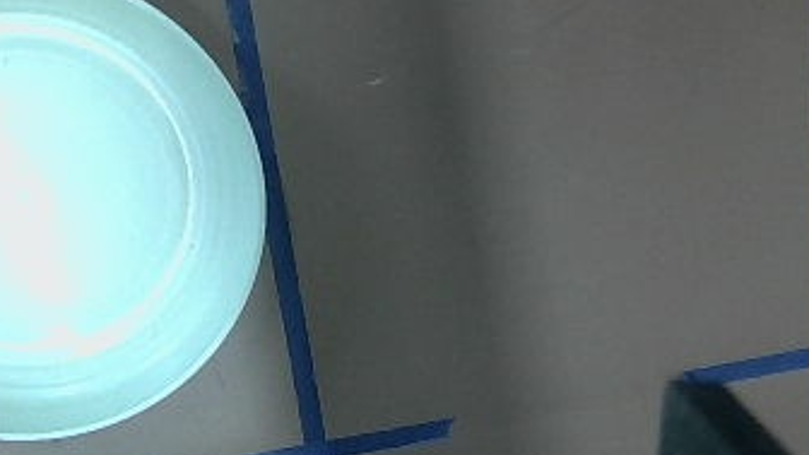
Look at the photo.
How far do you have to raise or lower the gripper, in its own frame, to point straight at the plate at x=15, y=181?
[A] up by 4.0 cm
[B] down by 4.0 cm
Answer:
B
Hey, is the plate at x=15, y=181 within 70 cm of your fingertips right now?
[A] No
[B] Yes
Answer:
B
